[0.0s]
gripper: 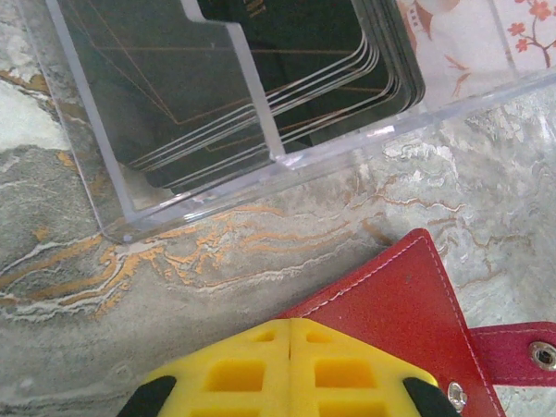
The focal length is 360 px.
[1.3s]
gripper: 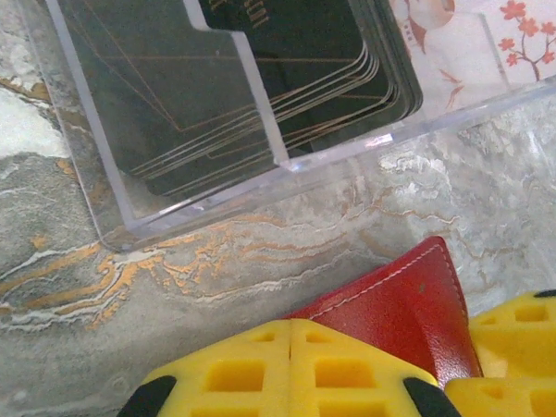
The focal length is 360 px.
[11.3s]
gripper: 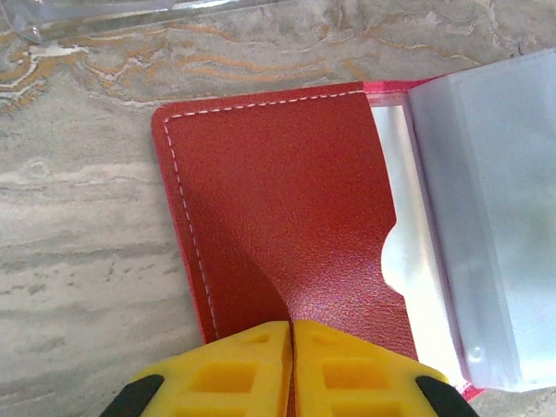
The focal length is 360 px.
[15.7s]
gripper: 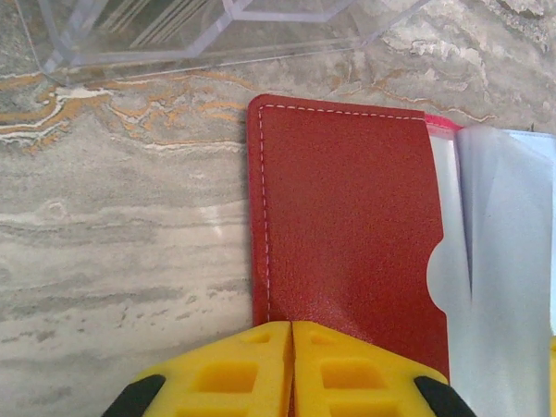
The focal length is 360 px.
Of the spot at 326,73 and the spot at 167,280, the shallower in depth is the spot at 167,280.
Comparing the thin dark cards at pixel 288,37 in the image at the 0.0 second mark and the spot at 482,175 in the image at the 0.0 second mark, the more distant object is the spot at 482,175 in the image at the 0.0 second mark.
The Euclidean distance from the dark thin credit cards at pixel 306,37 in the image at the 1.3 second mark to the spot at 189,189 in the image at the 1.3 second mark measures 3.6 cm.
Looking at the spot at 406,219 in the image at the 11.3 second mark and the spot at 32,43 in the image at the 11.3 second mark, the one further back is the spot at 406,219 in the image at the 11.3 second mark.
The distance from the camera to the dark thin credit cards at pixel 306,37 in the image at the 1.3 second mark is 5.9 cm.
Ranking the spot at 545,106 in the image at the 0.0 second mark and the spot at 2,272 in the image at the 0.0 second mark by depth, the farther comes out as the spot at 545,106 in the image at the 0.0 second mark.
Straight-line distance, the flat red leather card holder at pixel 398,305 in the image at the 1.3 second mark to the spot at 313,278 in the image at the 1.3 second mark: 3.1 cm.
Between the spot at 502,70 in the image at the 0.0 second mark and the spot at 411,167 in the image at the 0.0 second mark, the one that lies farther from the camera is the spot at 411,167 in the image at the 0.0 second mark.
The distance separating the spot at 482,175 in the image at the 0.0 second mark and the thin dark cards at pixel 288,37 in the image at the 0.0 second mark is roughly 16.5 cm.
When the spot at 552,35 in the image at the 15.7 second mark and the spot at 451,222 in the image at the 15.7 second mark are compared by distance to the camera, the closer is the spot at 451,222 in the image at the 15.7 second mark.
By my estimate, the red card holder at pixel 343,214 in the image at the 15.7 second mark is 10.3 cm from the camera.
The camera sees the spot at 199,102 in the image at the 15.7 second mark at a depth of 9.5 cm.
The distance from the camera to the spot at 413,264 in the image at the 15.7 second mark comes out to 10.9 cm.
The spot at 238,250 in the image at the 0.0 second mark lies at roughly 10.0 cm from the camera.
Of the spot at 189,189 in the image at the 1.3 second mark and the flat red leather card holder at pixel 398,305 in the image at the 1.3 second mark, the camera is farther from the flat red leather card holder at pixel 398,305 in the image at the 1.3 second mark.
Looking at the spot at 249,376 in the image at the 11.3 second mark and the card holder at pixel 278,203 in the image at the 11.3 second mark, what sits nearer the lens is the spot at 249,376 in the image at the 11.3 second mark.
